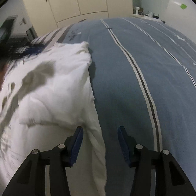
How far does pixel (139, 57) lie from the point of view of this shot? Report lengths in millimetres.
223 millimetres
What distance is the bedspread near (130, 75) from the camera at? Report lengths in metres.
0.190 metres
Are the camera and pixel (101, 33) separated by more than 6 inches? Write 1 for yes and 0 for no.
1
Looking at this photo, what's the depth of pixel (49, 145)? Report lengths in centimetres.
11.6 centimetres
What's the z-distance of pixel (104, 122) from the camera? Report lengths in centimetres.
14.4 centimetres
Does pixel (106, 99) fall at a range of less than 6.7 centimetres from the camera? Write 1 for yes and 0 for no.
0
